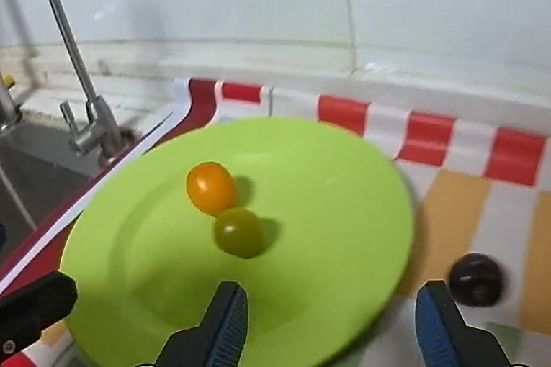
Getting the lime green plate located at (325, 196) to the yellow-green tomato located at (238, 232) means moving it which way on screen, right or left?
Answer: Left.
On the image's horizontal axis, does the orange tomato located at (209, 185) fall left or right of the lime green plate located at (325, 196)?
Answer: Left.
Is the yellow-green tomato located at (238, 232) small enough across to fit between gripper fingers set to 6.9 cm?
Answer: Yes.
